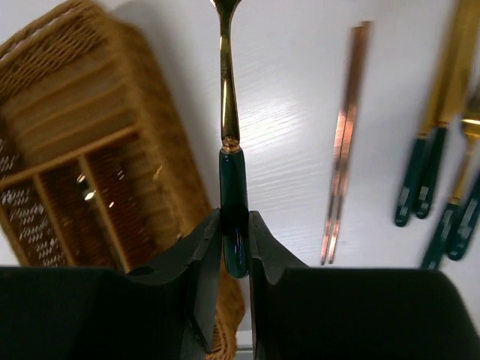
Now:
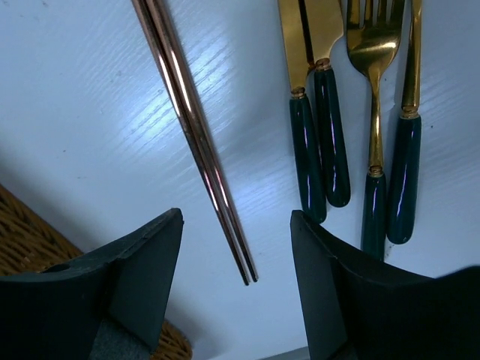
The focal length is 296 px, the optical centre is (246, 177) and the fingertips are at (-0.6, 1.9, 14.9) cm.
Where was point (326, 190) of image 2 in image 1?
[416, 204]
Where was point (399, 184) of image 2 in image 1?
[466, 217]
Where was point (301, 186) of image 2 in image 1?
[400, 194]
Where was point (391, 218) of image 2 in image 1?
[455, 238]
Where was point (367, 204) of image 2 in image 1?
[440, 223]
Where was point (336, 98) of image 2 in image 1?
[442, 145]
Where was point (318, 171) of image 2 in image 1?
[415, 189]
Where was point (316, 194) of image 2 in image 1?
[408, 205]
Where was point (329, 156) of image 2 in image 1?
[427, 181]
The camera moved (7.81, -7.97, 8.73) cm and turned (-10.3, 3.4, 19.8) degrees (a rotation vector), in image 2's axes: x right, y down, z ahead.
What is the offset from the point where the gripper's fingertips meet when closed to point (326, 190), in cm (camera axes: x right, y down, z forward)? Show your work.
Match in image 1: (416, 204)
Lens distortion: small
With the camera's turn undone = (416, 204) rotated by (10.3, -3.4, -19.8) degrees = (386, 96)
Disparity in y = 96 - 190 = -94 px
Pixels from centre = 96 - 177 = -81 px
Depth = (focal length * move down - pixels from centre * move ahead) / disparity = (296 * (-7.97) - (-81) * 8.73) / (-94) = (-2359.12 - (-707.13)) / (-94) = -1651.99 / (-94) = 17.6 cm
Right of the camera = (x - centre x) * depth / focal length = (326 - 246) * 17.6 / 296 = 4.8 cm
Down from the camera = (y - centre y) * depth / focal length = (190 - 177) * 17.6 / 296 = 0.8 cm
Offset = (right, down, depth) - fingertips = (4.8, 0.8, 17.6) - (-0.6, 1.9, 14.9) = (5.4, -1.1, 2.7) cm
Between the fingers? no
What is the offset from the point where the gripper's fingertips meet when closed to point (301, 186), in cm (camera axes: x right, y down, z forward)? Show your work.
Match in image 1: (400, 194)
Lens distortion: small
With the camera's turn undone = (400, 194) rotated by (10.3, -3.4, -19.8) degrees = (369, 92)
Disparity in y = 92 - 186 = -94 px
Pixels from centre = 92 - 177 = -85 px
Depth = (focal length * move down - pixels from centre * move ahead) / disparity = (296 * (-7.97) - (-85) * 8.73) / (-94) = (-2359.12 - (-742.05)) / (-94) = -1617.07 / (-94) = 17.2 cm
Right of the camera = (x - centre x) * depth / focal length = (301 - 246) * 17.2 / 296 = 3.2 cm
Down from the camera = (y - centre y) * depth / focal length = (186 - 177) * 17.2 / 296 = 0.5 cm
Offset = (right, down, depth) - fingertips = (3.2, 0.5, 17.2) - (-0.6, 1.9, 14.9) = (3.8, -1.4, 2.3) cm
Between the fingers? no
